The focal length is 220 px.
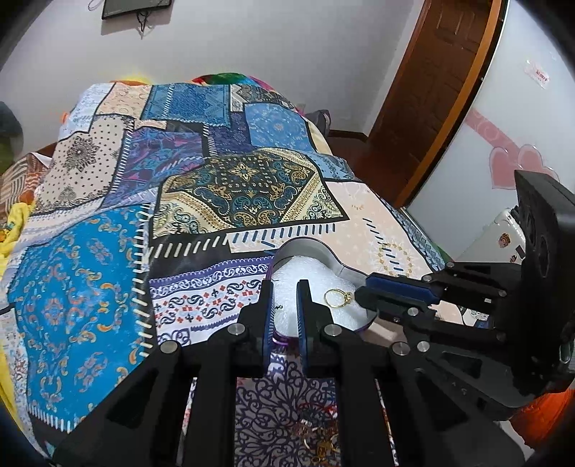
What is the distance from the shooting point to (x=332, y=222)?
0.274 metres

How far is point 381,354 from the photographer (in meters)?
0.065

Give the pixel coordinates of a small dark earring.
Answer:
(279, 306)

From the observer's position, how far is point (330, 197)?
0.307 metres

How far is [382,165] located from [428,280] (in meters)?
2.022

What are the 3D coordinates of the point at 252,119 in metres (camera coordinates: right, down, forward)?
(-0.102, -0.326, 0.578)

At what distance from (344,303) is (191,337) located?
0.421ft

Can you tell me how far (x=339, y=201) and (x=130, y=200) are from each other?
0.943 ft

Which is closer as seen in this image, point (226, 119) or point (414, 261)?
point (414, 261)

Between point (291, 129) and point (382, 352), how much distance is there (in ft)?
2.110

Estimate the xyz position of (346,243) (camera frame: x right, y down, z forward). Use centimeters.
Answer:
(6.9, 1.4, 25.4)

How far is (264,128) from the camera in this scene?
1.889 feet

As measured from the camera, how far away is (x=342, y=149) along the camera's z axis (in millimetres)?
1862

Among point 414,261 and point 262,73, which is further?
point 262,73

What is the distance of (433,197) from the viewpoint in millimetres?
1035

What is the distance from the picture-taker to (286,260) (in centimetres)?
19.5

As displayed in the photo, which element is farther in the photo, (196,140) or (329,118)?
(329,118)

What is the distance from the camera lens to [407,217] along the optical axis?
121.2 cm
